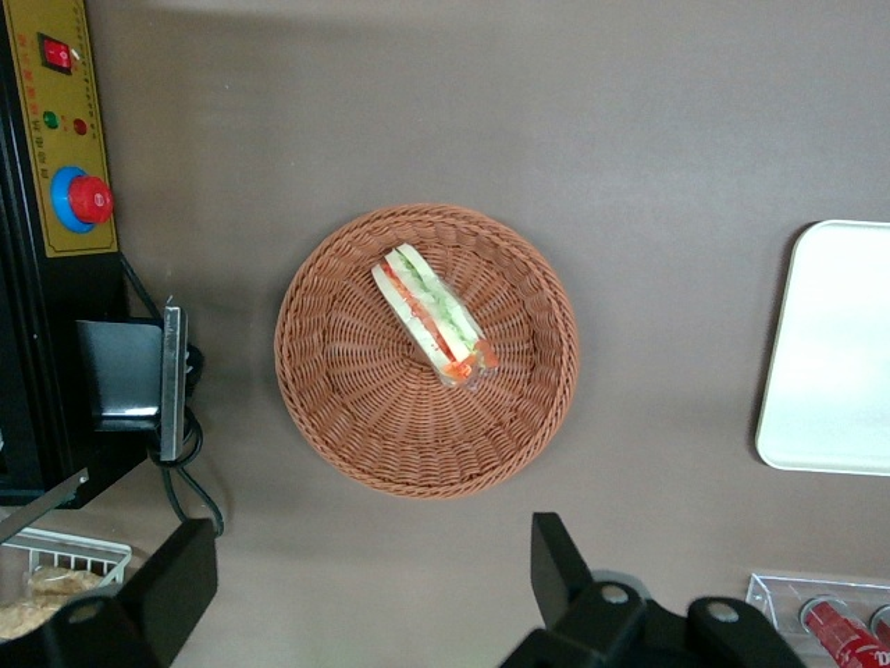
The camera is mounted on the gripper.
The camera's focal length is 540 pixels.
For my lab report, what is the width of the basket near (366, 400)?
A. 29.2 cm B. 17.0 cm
A
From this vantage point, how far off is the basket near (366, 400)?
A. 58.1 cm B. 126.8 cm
A
